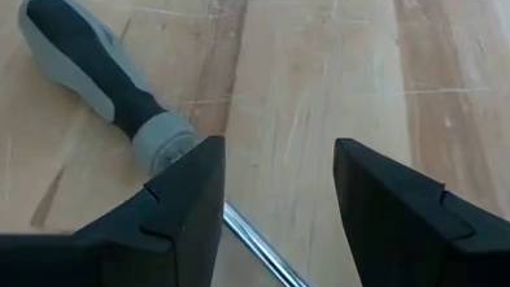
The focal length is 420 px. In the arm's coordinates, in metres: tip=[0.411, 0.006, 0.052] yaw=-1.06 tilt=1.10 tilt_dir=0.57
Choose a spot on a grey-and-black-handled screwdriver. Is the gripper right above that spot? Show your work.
Grey-and-black-handled screwdriver: at (90, 64)
Where the gripper would land: (286, 230)
Error right in the image ≈ -0.070 m
Error up in the image ≈ 0.055 m
Image right, in the arm's axes = (cos(yaw), sin(yaw)) = (cos(-1.06), sin(-1.06)) = (0.489, -0.872)
Image up, in the arm's axes = (-sin(yaw), cos(yaw)) = (0.872, 0.489)
Move = error right × image right + error up × image up = -0.070 × (0.489, -0.872) + 0.055 × (0.872, 0.489) = (0.014, 0.088) m
New position = tip + move = (0.411, 0.006) + (0.014, 0.088) = (0.425, 0.094) m
Distance to move = √(0.014² + 0.088²) = 0.089 m
Lined up (within 0.02 m)? 0.089 ≥ 0.02, so no
